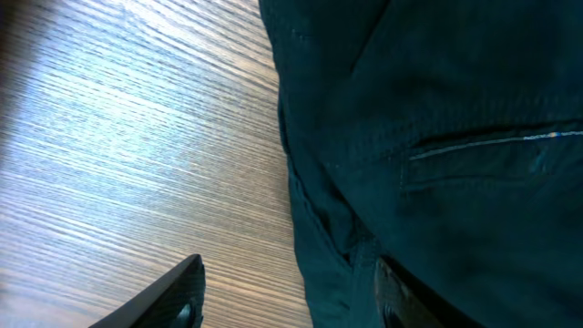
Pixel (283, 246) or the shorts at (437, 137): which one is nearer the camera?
The shorts at (437, 137).
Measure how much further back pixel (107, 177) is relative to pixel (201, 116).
Approx. 0.021 metres.
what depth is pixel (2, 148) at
Approx. 0.142 metres.
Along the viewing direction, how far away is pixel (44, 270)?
Approx. 0.200 metres.
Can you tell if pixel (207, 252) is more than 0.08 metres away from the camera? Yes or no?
Yes.
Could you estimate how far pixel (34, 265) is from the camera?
Approx. 0.197 metres.
